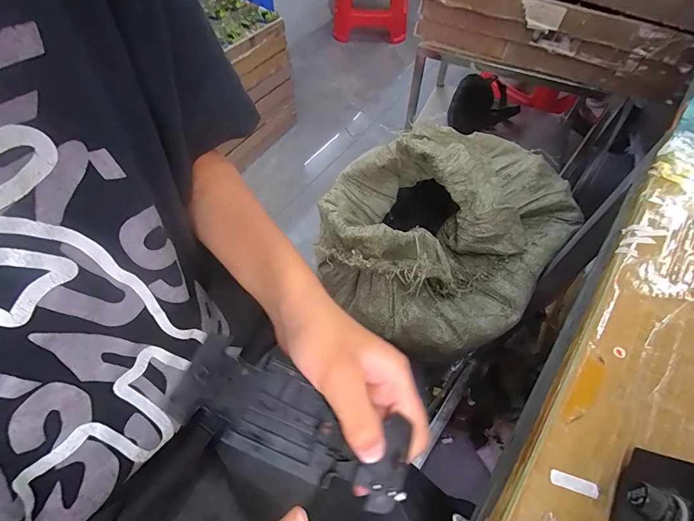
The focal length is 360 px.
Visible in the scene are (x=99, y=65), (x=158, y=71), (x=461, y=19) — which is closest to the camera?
(x=99, y=65)

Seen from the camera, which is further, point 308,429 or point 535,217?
point 535,217

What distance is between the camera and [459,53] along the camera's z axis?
35.32 inches

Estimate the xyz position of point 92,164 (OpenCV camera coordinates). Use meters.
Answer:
(-0.137, -0.051, 0.195)

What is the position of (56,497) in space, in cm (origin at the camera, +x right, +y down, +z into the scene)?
(-20.4, 16.7, 25.6)

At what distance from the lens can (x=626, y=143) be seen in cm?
139.7

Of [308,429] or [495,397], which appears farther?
[495,397]

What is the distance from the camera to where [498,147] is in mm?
608

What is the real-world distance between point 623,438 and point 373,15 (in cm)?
193.3

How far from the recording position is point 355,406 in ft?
0.584

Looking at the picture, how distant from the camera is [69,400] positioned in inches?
9.82

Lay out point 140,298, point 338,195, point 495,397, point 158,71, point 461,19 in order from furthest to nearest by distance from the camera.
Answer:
point 461,19 → point 495,397 → point 338,195 → point 140,298 → point 158,71

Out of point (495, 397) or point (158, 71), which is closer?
point (158, 71)

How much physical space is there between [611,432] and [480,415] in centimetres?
71.1

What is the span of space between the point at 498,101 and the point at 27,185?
4.552ft

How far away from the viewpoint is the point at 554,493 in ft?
0.544

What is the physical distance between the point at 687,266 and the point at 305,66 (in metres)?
1.842

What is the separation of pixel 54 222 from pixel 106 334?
8.9 cm

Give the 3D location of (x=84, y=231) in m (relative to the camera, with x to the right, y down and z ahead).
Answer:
(-0.152, -0.017, 0.211)

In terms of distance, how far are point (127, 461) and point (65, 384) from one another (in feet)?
0.266

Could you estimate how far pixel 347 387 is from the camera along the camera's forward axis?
0.598ft

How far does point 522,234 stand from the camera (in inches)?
20.46

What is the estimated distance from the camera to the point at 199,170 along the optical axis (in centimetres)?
30.8
